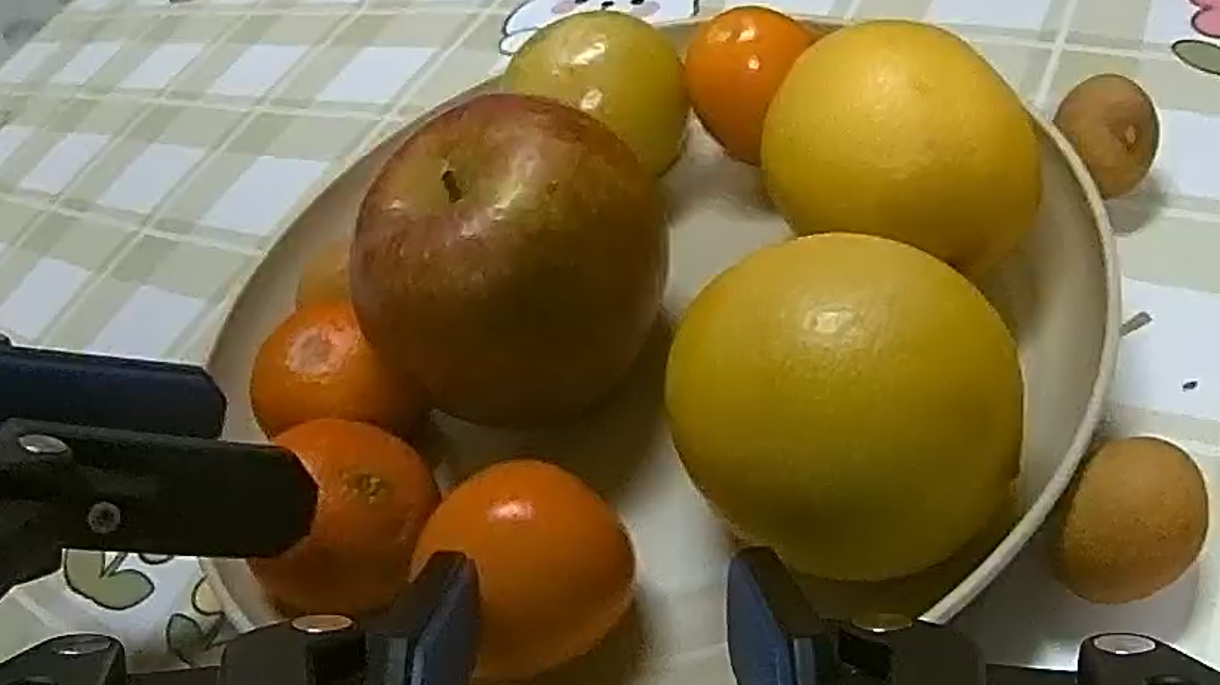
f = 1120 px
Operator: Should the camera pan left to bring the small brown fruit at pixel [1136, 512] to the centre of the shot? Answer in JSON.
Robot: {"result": "no"}
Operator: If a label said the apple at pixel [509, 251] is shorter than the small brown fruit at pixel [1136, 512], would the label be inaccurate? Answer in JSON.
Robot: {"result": "yes"}
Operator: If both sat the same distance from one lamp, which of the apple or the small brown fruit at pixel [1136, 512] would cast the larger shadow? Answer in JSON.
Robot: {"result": "the apple"}
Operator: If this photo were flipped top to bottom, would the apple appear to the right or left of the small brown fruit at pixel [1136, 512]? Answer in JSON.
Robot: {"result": "left"}
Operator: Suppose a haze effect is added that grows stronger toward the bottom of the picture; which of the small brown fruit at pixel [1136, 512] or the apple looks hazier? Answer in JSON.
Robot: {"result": "the small brown fruit"}
